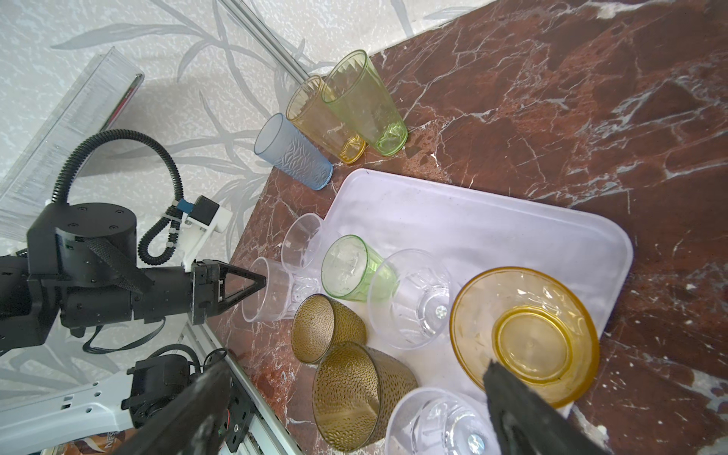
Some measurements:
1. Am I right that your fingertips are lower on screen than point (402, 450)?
No
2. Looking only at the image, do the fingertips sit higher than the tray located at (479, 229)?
No
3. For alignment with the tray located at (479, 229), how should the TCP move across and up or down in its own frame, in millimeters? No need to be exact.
Right 144 millimeters / down 47 millimeters
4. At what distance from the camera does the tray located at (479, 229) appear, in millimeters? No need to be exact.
About 301 millimeters
